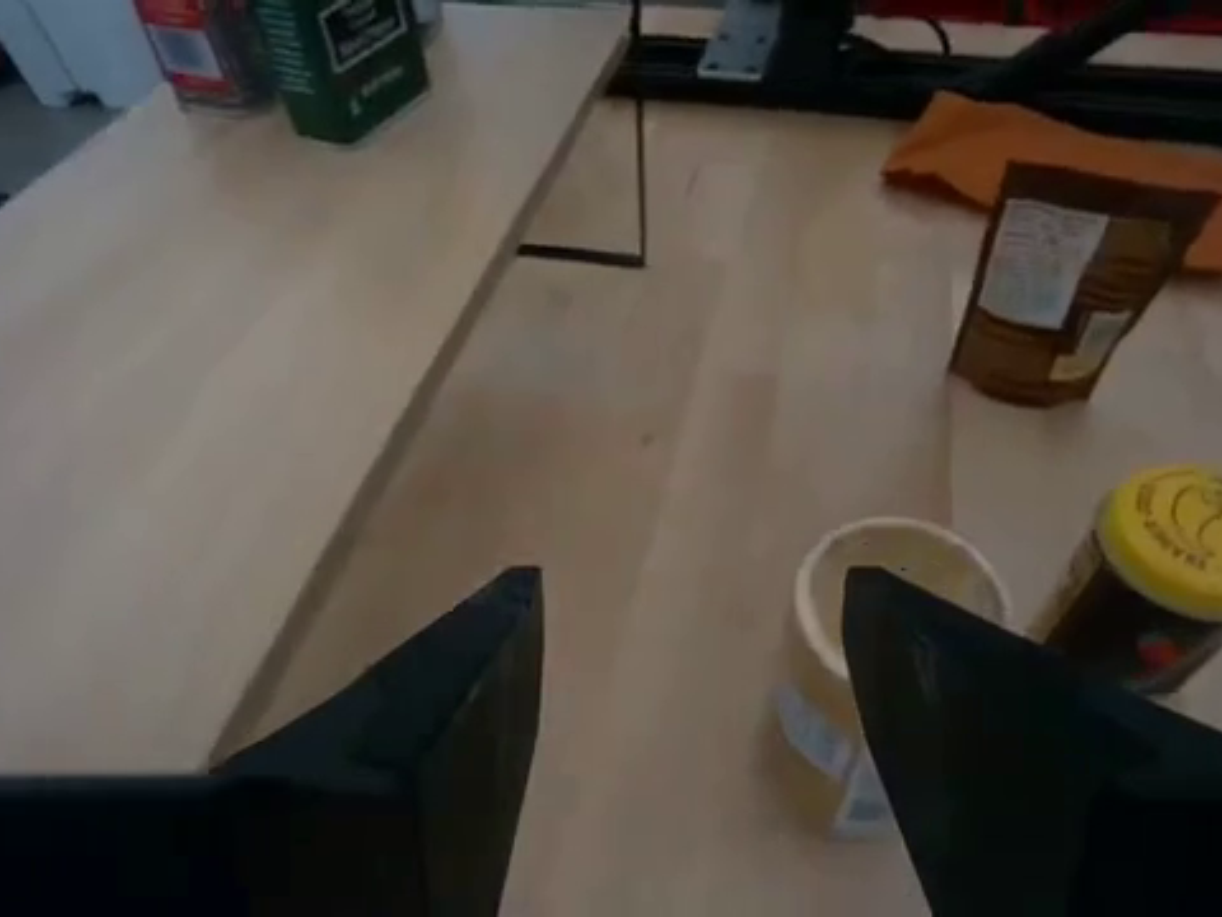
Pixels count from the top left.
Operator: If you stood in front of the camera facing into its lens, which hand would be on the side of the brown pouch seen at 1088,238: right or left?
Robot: Left.
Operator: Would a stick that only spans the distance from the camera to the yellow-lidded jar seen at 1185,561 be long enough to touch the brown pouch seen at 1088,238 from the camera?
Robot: No.
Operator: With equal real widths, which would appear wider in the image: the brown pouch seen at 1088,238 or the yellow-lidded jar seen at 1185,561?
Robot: The yellow-lidded jar.
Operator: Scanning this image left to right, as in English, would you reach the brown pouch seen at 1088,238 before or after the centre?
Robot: After.
